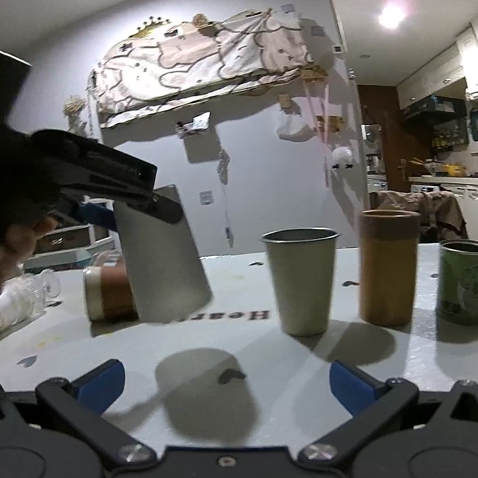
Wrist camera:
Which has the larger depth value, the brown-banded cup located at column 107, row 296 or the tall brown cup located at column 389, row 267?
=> brown-banded cup
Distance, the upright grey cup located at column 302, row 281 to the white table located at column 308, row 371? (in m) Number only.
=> 0.088
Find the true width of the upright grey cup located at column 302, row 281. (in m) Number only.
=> 0.063
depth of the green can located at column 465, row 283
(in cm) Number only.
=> 26.8
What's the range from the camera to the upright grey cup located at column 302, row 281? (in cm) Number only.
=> 30.1
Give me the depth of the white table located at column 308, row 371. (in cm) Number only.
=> 26.1
